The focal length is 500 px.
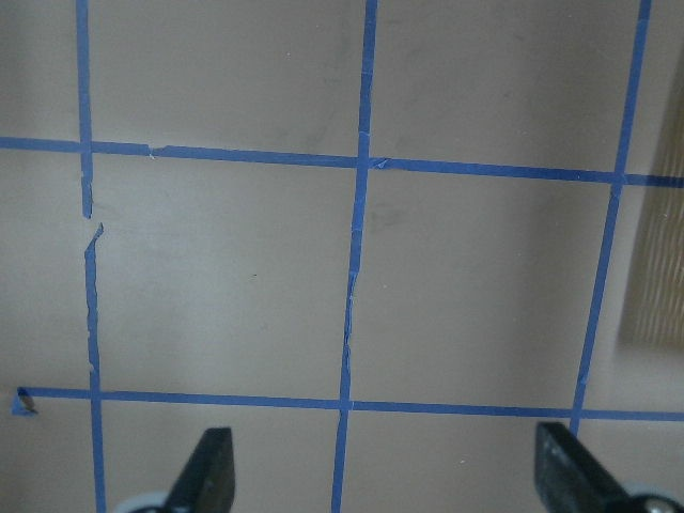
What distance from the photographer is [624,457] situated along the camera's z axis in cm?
51.8

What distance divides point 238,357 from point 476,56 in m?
0.351

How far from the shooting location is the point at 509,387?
497 mm

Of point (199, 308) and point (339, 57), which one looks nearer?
point (339, 57)

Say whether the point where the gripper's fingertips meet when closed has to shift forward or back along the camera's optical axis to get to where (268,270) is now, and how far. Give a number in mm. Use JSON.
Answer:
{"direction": "forward", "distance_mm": 304}

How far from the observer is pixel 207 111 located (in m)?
0.433

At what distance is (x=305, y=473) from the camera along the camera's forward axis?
1.674 ft

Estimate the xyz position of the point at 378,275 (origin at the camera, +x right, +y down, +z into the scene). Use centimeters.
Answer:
(3.3, 1.8, 46.8)

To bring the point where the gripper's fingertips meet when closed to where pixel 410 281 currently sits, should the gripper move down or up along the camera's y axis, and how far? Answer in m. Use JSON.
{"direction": "up", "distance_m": 0.034}

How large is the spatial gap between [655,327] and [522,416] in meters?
0.157

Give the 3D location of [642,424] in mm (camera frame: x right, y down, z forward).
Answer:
(308, 174, 510)

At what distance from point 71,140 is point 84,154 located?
16mm

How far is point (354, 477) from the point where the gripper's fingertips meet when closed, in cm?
39.1

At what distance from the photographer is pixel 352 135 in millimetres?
441

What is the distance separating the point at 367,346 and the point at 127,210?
0.839ft

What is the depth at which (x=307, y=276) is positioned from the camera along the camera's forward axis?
46.6 centimetres

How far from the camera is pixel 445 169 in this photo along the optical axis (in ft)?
1.474

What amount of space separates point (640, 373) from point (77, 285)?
55.4 centimetres

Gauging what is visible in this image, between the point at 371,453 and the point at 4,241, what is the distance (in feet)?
1.325

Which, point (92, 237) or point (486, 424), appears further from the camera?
point (486, 424)

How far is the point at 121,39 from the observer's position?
0.418 m

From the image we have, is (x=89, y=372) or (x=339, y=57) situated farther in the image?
(x=89, y=372)

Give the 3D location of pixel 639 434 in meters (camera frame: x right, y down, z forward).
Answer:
(0.306, 0.184, 0.512)

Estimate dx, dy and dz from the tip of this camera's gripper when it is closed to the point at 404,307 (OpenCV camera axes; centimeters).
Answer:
(4.6, -0.9, 31.6)

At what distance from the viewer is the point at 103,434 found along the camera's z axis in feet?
1.621
